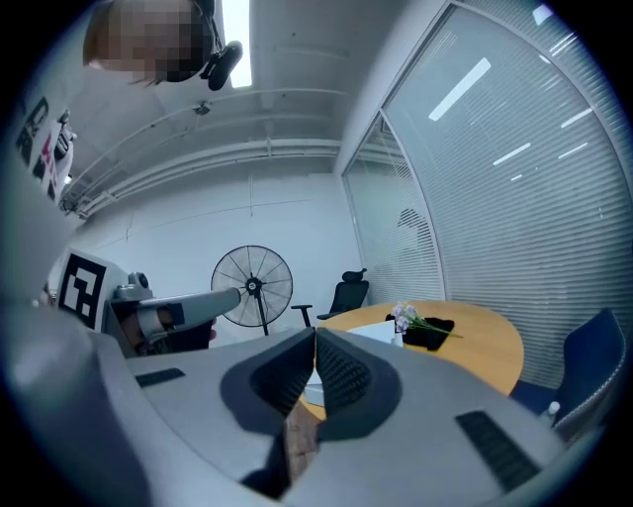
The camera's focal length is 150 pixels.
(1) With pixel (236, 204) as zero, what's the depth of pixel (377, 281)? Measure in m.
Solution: -0.36 m
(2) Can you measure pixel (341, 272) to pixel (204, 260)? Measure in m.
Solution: 2.00 m
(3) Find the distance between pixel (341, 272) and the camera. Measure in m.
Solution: 2.08 m
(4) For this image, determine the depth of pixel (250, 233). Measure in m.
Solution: 2.00 m
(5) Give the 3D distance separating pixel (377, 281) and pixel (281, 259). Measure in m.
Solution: 1.12 m
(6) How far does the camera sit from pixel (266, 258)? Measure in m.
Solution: 1.47 m
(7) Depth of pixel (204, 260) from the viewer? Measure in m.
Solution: 1.83 m
